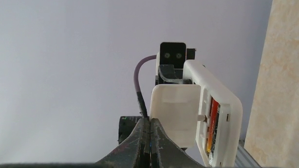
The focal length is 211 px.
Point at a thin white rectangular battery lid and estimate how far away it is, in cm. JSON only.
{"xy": [174, 113], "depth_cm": 14.8}
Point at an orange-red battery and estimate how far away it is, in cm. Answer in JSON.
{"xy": [213, 121], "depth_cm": 13.8}
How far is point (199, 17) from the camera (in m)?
0.628
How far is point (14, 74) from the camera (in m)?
0.653
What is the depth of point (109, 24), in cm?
62.4
